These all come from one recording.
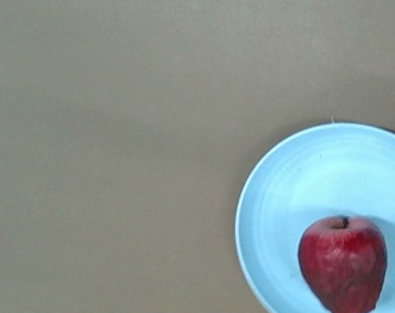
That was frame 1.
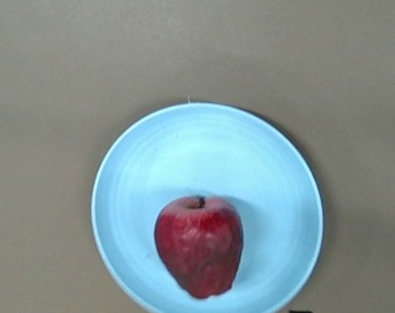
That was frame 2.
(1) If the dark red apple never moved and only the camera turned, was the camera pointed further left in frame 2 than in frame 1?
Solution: No
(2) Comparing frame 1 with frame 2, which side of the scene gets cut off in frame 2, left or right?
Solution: Left
